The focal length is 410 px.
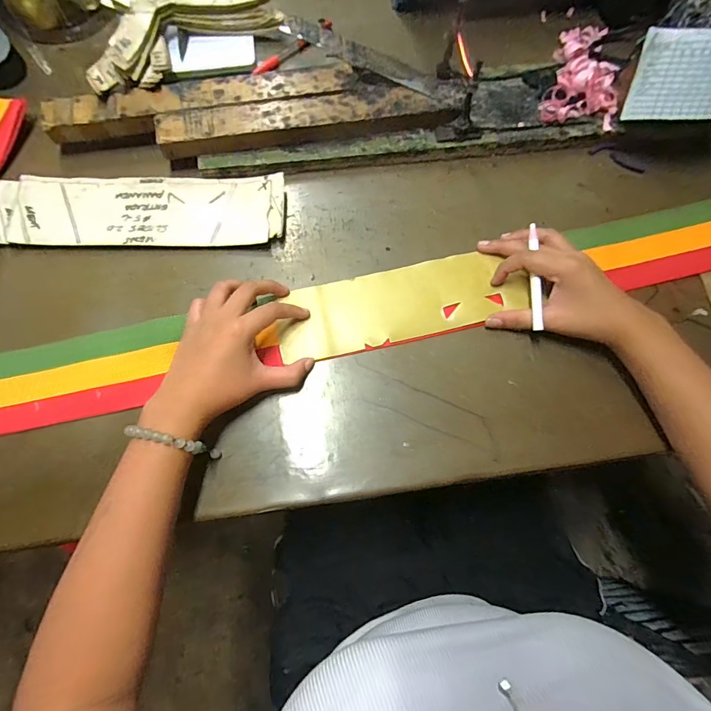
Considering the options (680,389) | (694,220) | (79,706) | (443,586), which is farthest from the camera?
(694,220)

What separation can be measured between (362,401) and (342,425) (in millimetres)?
29

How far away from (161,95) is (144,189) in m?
0.096

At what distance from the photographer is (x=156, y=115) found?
41.9 centimetres

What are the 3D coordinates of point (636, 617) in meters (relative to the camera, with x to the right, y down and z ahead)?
(0.396, 0.370, 0.580)

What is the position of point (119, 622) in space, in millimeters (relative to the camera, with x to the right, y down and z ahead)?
(-154, 174, 264)

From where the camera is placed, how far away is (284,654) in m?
0.424

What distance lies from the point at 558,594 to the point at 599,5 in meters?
0.693

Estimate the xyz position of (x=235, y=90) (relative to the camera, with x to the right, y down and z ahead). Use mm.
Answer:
(-126, -277, 428)

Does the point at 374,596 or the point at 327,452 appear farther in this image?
the point at 374,596

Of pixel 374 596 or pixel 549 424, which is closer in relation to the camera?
pixel 549 424

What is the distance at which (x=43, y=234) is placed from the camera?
0.414m

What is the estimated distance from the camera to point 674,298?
0.422 metres

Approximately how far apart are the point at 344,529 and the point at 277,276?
0.965ft

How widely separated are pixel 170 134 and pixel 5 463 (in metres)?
0.352

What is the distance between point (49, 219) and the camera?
0.419 m

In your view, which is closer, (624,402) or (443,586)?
(624,402)

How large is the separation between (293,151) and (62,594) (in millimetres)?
432

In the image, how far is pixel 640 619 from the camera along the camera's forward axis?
57.4 centimetres

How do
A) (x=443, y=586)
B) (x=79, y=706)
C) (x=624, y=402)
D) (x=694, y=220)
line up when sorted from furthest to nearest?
(x=694, y=220), (x=443, y=586), (x=624, y=402), (x=79, y=706)

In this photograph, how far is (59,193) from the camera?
428 millimetres

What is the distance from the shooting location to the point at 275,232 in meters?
0.419

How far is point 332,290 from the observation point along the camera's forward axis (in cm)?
40.8
